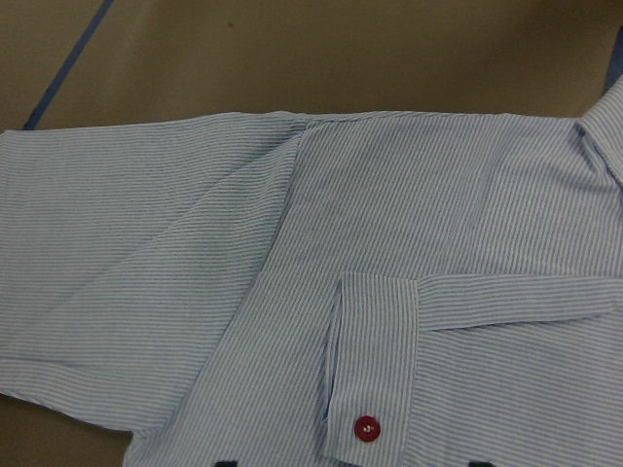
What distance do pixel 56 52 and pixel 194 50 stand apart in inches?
4.83

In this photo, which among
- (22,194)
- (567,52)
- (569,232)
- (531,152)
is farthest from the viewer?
(22,194)

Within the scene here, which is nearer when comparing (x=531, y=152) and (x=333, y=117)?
(x=531, y=152)

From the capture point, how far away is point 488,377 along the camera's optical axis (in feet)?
0.782

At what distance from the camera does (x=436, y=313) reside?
0.839 ft

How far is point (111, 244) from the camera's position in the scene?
303 millimetres

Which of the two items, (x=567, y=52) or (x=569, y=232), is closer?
(x=569, y=232)

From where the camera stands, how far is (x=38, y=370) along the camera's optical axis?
280mm

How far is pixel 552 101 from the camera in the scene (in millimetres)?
293

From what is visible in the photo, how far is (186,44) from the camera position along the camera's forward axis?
357 mm

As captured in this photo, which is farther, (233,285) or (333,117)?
(333,117)

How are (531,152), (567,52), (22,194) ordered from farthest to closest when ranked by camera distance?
(22,194)
(567,52)
(531,152)

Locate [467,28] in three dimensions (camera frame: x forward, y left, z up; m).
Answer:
(0.322, -0.111, 0.146)

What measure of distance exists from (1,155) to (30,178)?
3.6 centimetres

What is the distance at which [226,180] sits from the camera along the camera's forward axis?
0.307 metres

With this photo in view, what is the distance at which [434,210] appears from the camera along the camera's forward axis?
0.278 metres

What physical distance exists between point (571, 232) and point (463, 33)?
0.160 m

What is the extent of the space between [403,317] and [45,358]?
22.5cm

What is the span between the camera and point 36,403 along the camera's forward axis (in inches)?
10.80

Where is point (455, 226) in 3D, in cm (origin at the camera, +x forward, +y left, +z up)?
(27.2, -8.6, 0.4)

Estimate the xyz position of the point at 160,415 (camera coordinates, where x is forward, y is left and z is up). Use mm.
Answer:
(259, 88, -106)

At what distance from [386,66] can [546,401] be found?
23.4cm

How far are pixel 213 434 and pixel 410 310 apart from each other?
130mm
